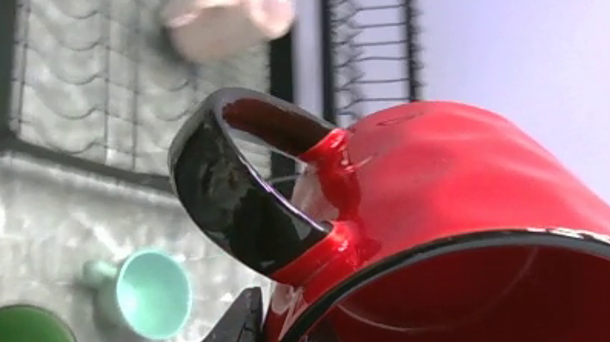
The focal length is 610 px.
Could you tell me whether the light teal cup at (143, 292) would fit into a gap 20 cm wide?
Answer:
yes
Which one is less deep in the scene, the red mug or the light teal cup at (143, 292)?
Answer:
The red mug is closest.
distance the red mug at (481, 281) and the light teal cup at (143, 292)
I need it in centimetres.
Answer:
They're about 50.1 cm apart.
